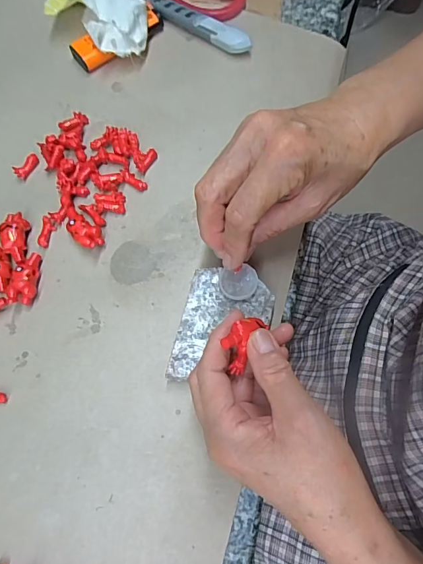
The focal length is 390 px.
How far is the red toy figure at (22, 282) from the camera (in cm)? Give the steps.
Opposite edges: (35, 252), (22, 304)
Actual size: about 3.9 cm
Size in pixels = sqrt((35 - 22)^2 + (304 - 252)^2) = 54 px
Depth = focal length * actual size / size in pixels = 390 * 3.9 / 54 = 28.2 cm
